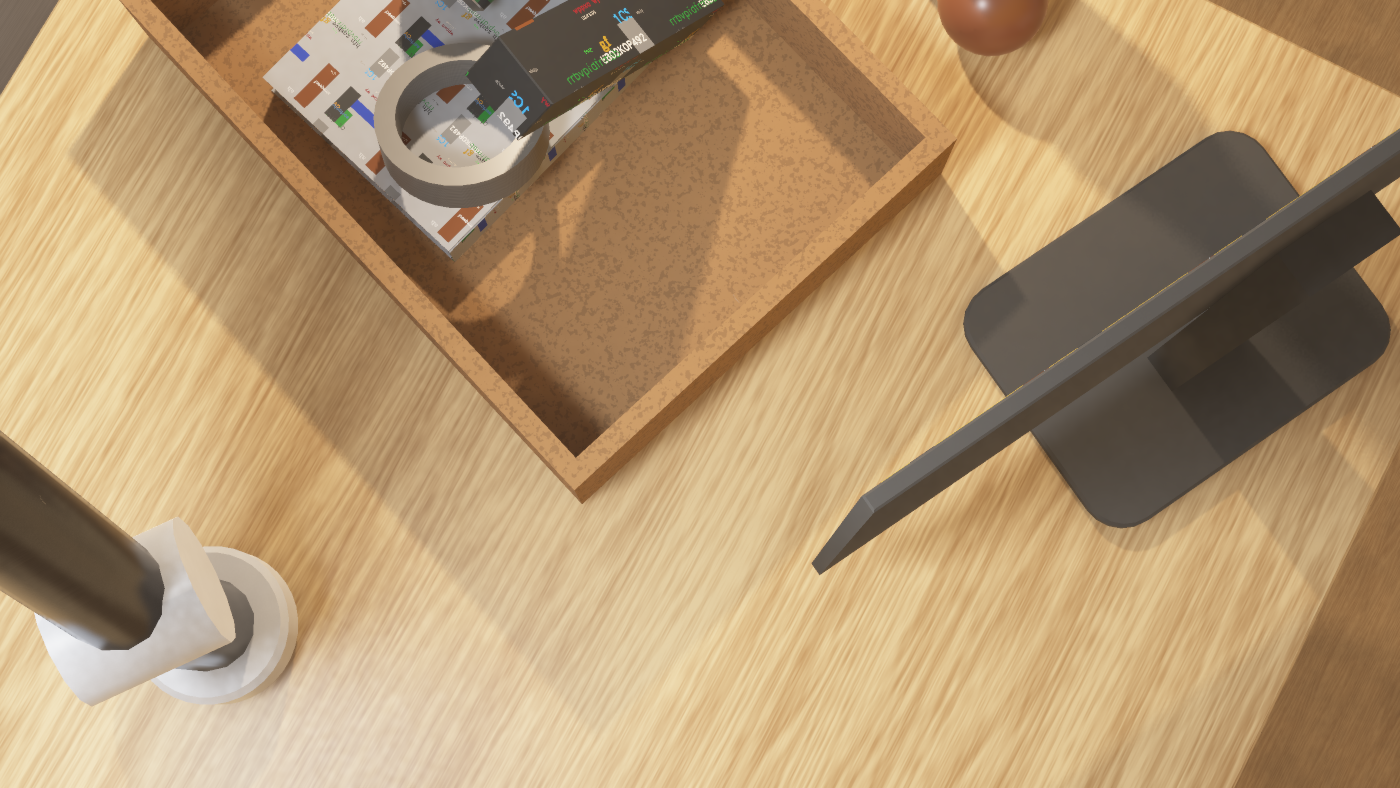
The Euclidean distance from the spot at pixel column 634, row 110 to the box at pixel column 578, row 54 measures fourteen centimetres.
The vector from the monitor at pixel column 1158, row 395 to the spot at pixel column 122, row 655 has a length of sixty-one centimetres.
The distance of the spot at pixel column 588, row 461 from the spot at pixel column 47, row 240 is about thirty-seven centimetres.
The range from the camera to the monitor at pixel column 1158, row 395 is one hundred eighteen centimetres.
